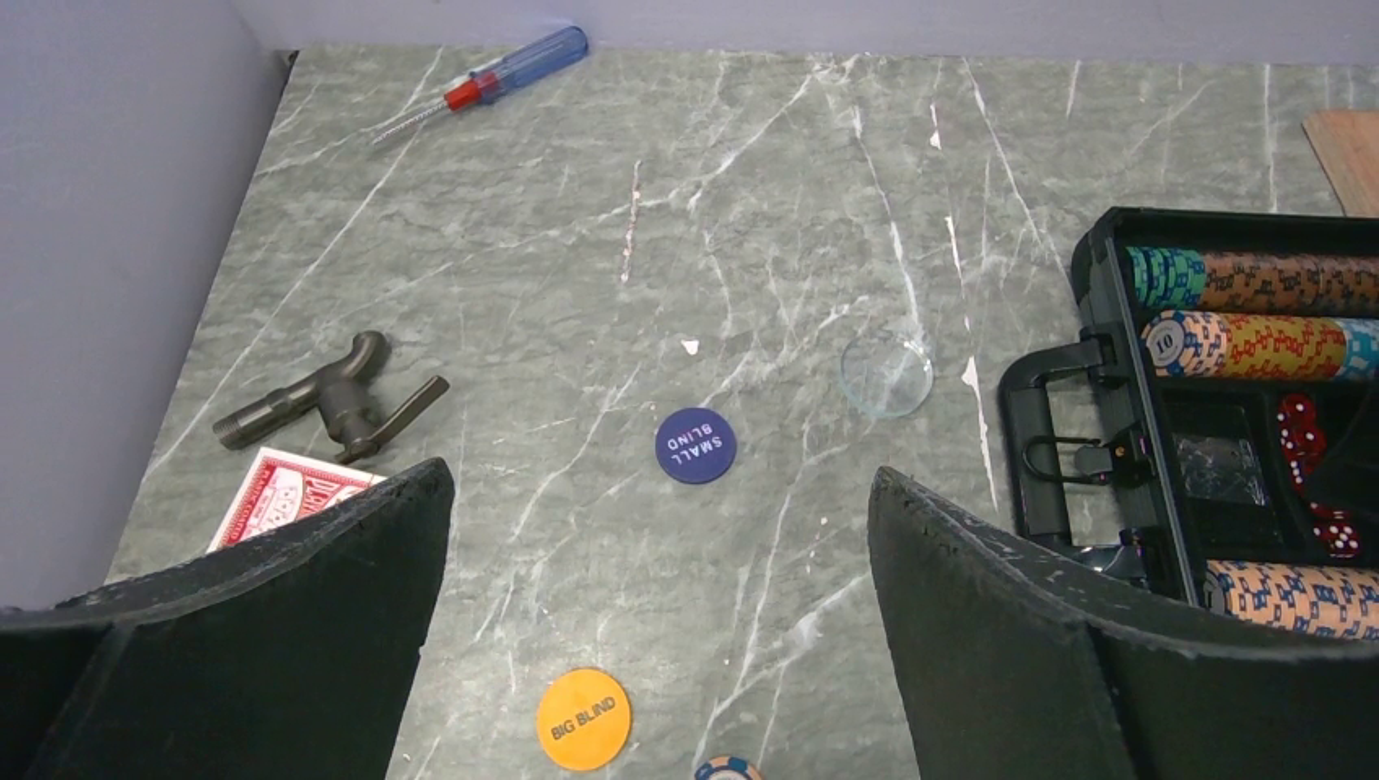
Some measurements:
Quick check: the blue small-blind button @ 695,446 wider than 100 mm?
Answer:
No.
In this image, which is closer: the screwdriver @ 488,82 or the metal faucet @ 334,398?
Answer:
Closer: the metal faucet
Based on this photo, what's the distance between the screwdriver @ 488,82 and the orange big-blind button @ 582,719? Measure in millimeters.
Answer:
About 447 mm, straight-line.
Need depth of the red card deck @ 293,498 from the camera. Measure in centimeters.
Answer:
Approximately 39.5 cm.
